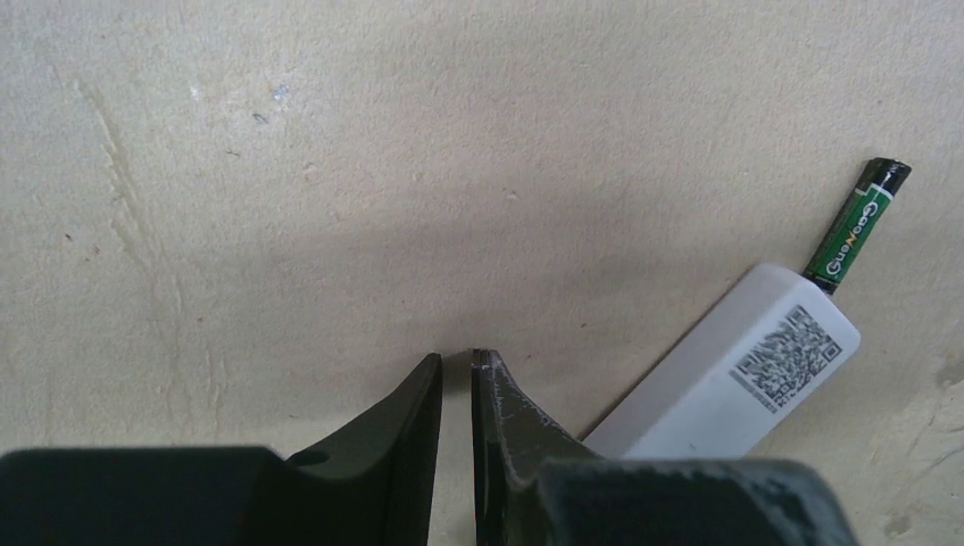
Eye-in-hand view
- Could you tell me the width of the QR label?
- I'd say 28 millimetres.
